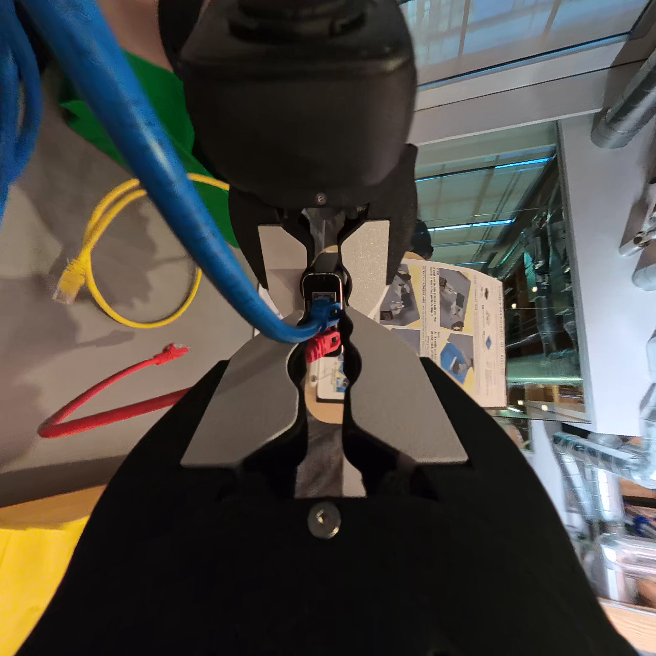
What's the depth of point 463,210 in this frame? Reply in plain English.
490.1 centimeters, roughly.
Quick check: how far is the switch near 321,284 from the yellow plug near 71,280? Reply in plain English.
Around 23.9 centimeters, point to point.
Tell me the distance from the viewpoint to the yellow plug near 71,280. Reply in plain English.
It's 24.3 centimeters away.
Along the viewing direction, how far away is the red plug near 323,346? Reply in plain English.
Around 13.8 centimeters.
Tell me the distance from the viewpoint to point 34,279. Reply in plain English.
I'd say 23.8 centimeters.
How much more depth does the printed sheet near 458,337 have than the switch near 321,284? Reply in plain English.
That's about 38.9 centimeters.
